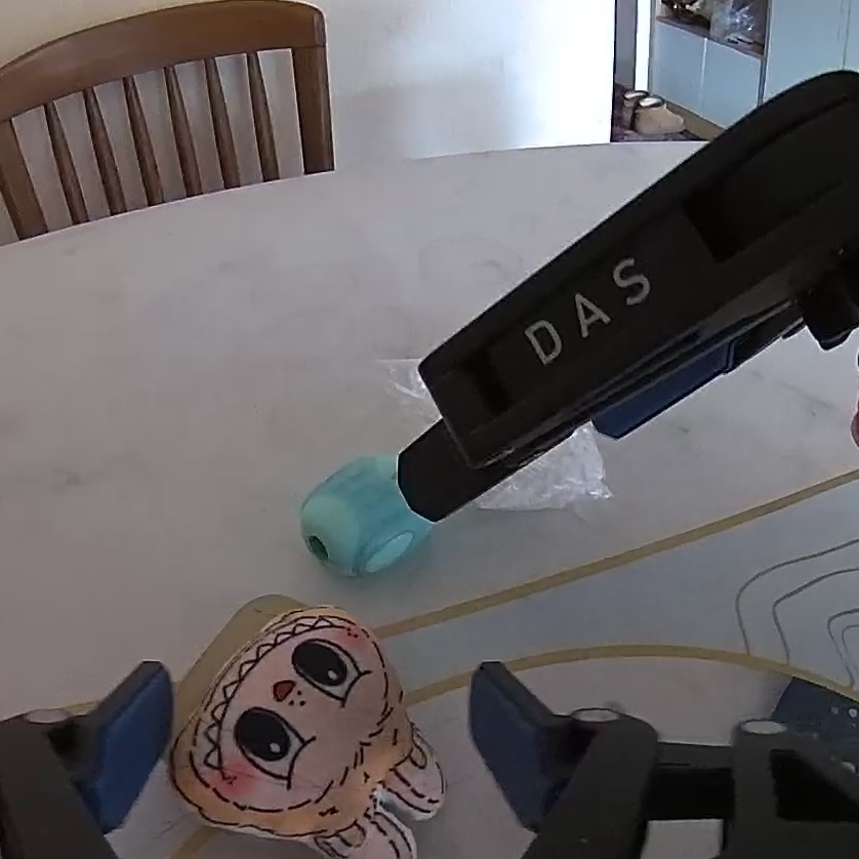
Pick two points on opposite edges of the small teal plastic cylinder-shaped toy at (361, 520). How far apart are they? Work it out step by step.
Real span ~ 3.0 cm
Endpoints: (335, 471), (388, 569)
Span in pixels = sqrt((388 - 335)**2 + (569 - 471)**2) = 111 px
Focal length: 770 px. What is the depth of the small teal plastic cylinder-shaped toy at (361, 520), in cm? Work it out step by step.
Depth = focal length * real span / span in pixels = 770 * 3.0 / 111 = 20.8 cm
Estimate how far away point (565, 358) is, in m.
0.110
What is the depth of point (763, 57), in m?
1.870
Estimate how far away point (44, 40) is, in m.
0.840
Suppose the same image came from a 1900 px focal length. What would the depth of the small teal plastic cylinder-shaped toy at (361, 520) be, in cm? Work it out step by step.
Depth = focal length * real span / span in pixels = 1900 * 3.0 / 111 = 51.4 cm
